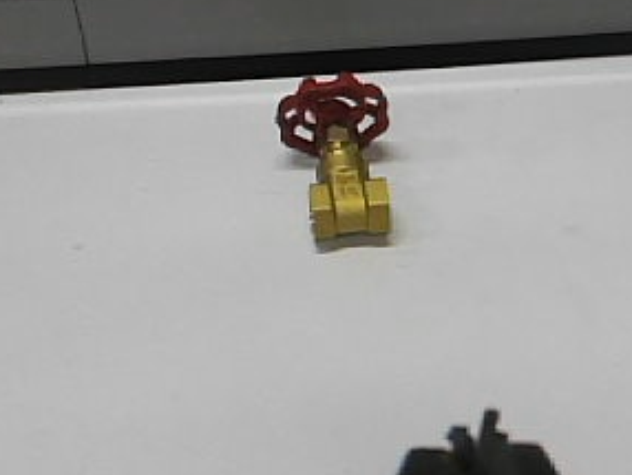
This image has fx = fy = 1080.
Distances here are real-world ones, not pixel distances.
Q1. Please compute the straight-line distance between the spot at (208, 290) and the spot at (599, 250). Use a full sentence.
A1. In the real scene, the spot at (208, 290) and the spot at (599, 250) are separated by 16.9cm, point to point.

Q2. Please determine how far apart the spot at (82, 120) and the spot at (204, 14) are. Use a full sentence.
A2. Measured point to point, the spot at (82, 120) and the spot at (204, 14) are 7.8cm apart.

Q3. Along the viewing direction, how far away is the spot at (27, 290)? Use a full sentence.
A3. Relative to the camera, the spot at (27, 290) sits at a depth of 46.5cm.

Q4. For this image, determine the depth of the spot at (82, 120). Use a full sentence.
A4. The depth of the spot at (82, 120) is 55.0cm.

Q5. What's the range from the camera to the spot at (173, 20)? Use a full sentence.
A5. Measured from the camera, the spot at (173, 20) is 55.1cm away.

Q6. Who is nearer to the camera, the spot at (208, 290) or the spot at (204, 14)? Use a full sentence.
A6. Of the spot at (208, 290) and the spot at (204, 14), nearest the camera position is the spot at (208, 290).

